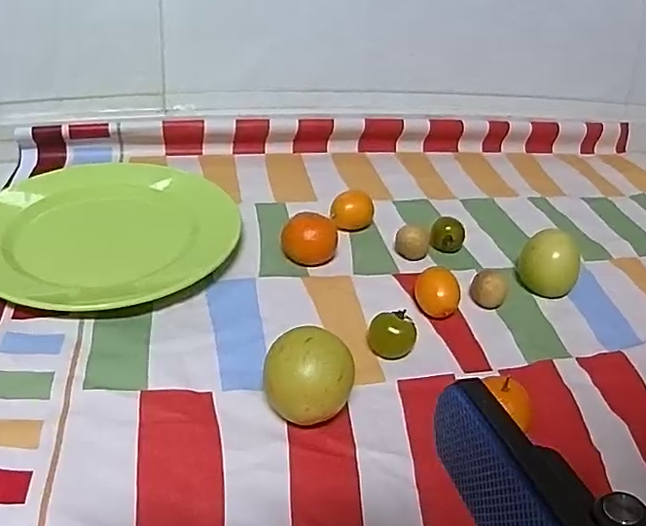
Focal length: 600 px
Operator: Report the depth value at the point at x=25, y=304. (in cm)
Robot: 34.6 cm
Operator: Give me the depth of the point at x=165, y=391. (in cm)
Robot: 32.4 cm
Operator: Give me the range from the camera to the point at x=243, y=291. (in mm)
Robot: 412 mm
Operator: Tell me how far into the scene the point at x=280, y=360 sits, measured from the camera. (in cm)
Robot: 30.2 cm
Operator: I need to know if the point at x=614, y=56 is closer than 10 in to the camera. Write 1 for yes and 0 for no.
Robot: 0
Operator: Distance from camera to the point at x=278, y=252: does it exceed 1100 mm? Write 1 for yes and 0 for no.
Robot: 0
